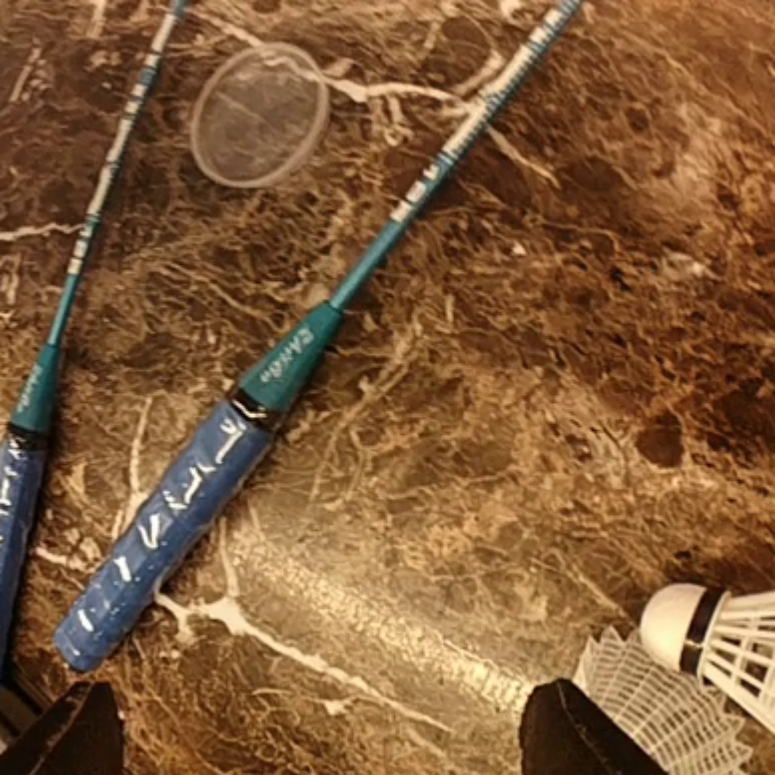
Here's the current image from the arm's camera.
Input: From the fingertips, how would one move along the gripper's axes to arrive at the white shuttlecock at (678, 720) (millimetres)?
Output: The white shuttlecock at (678, 720) is 116 millimetres right, 92 millimetres down and 54 millimetres forward.
